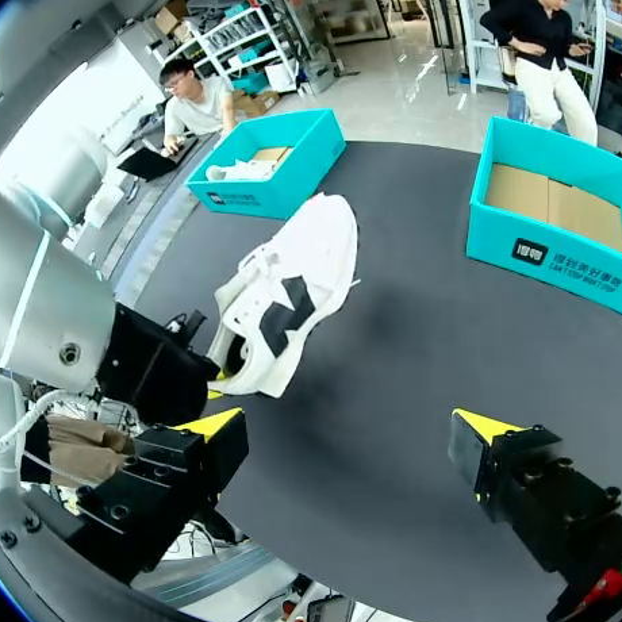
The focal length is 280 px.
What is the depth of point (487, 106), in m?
1.826
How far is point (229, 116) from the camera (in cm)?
126.5
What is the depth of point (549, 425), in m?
0.338
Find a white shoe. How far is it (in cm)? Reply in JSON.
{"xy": [291, 283], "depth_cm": 31.4}
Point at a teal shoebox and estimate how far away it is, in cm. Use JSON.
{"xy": [561, 208], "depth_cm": 46.0}
